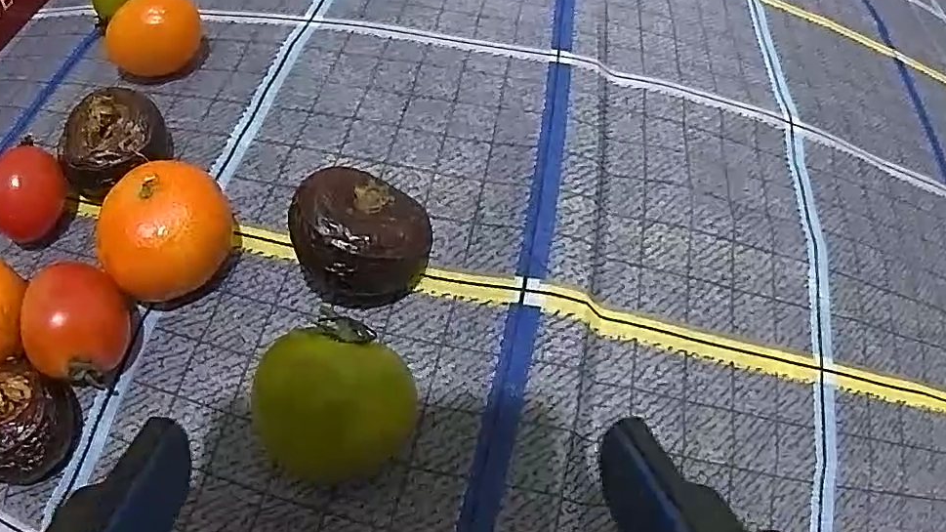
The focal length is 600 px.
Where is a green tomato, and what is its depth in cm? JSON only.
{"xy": [334, 407], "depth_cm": 12.5}
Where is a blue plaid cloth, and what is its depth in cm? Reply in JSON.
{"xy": [644, 90], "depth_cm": 21.4}
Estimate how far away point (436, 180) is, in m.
0.192
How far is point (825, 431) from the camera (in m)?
0.140
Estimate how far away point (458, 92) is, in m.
0.212
